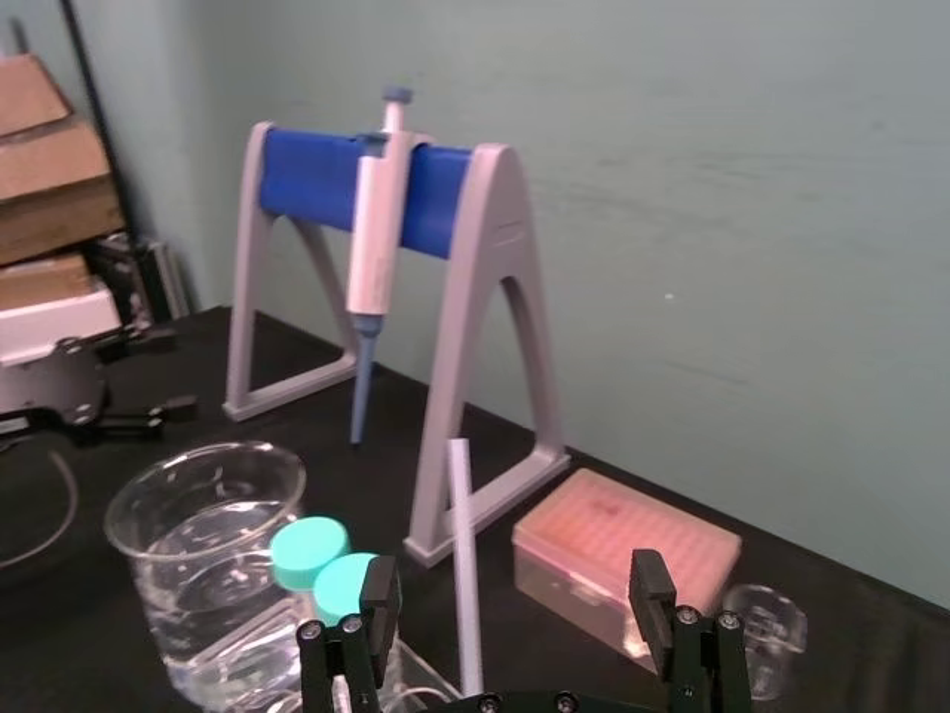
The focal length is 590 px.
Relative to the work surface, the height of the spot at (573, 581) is 39 mm.
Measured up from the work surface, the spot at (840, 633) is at 0 mm.
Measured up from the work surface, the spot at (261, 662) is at 63 mm.
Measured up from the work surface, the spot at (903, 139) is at 248 mm.
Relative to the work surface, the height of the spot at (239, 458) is 111 mm.
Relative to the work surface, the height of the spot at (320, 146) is 259 mm.
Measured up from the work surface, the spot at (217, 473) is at 104 mm.
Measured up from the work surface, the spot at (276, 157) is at 246 mm.
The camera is 315 mm above the work surface.
